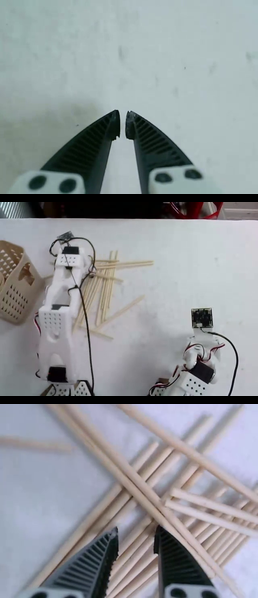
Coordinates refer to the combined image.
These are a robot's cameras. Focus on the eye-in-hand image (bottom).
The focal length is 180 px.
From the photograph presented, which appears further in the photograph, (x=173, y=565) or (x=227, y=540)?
(x=227, y=540)

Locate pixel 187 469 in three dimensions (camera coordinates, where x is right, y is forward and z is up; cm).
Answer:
(4.8, 14.1, 2.3)

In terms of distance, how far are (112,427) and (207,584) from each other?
0.109m

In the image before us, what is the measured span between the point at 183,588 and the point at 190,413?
11.3 cm

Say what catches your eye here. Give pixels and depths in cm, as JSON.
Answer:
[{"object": "scattered wooden chopsticks", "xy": [137, 488], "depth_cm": 13.6}]

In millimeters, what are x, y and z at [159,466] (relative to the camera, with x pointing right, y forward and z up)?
(26, 139, 25)

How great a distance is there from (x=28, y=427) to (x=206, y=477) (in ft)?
0.439

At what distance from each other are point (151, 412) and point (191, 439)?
35mm

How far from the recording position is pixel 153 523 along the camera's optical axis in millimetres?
149

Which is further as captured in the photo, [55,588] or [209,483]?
[209,483]

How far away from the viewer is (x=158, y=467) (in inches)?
5.49

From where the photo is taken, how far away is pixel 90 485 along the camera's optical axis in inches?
5.36

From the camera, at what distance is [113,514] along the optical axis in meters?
0.144

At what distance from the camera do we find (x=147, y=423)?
126 millimetres

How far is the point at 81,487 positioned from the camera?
136mm

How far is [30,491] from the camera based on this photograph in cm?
13.4

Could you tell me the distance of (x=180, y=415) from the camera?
130 mm
